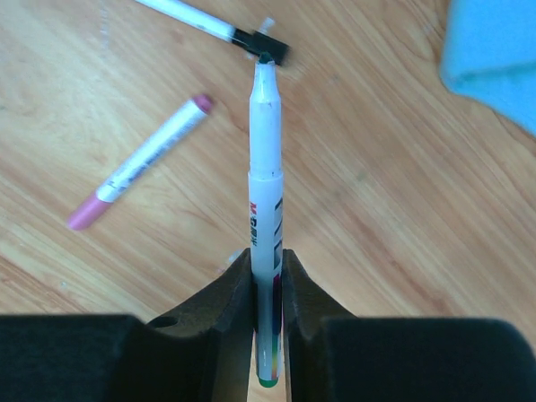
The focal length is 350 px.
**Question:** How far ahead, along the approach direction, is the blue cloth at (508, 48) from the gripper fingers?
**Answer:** Along where the gripper points, the separation between its tips and the blue cloth at (508, 48) is 11.1 centimeters.

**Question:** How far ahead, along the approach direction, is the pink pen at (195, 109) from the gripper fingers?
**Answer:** Along where the gripper points, the separation between its tips and the pink pen at (195, 109) is 9.9 centimeters.

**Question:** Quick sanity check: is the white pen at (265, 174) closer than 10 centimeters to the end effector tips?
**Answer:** yes

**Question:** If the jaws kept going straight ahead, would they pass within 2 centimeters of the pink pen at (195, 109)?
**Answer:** no

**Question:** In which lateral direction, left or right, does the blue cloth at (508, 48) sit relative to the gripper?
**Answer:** The blue cloth at (508, 48) is positioned to the gripper's right.

